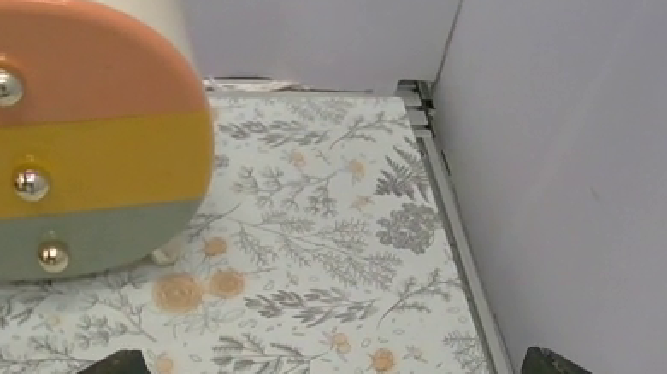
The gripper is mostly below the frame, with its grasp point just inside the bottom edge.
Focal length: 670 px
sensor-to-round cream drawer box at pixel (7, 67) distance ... 35 cm.
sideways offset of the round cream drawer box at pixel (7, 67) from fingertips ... 17 cm to the left.
